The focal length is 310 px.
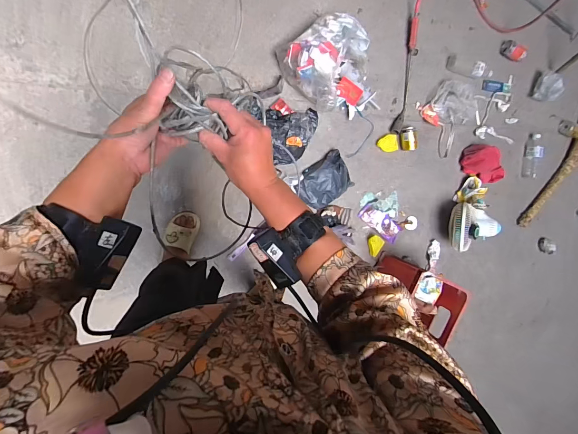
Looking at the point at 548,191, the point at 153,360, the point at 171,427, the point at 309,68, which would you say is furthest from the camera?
the point at 548,191

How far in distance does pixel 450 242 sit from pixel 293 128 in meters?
0.83

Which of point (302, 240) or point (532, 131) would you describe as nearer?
point (302, 240)

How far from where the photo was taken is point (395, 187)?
1302 millimetres

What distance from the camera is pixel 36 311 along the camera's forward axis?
0.923ft

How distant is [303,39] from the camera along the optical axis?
39.98 inches

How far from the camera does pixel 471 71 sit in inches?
47.37

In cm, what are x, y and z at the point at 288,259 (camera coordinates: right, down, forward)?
(0.1, 4.9, 36.5)

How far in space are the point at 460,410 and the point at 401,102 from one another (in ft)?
4.00

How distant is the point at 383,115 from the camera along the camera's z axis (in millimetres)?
1231

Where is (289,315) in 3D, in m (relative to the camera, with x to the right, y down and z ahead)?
(0.002, 0.097, 0.313)

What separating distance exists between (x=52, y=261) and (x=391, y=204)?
1.19 meters

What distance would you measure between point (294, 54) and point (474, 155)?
2.837 ft

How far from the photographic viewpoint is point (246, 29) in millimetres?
1094

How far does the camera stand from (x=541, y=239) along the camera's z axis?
1494 millimetres

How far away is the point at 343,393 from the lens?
226mm

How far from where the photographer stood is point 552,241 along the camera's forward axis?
1.47m

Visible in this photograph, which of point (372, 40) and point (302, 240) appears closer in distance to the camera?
point (302, 240)

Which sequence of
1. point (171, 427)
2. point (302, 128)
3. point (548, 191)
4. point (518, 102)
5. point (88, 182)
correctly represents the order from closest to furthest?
point (171, 427)
point (88, 182)
point (302, 128)
point (518, 102)
point (548, 191)

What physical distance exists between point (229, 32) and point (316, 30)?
1.006 feet

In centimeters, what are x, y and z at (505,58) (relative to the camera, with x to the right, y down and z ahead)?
(91.2, -66.5, 123.5)

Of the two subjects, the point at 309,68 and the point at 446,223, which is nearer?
the point at 309,68

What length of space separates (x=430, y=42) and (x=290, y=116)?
64.2 centimetres
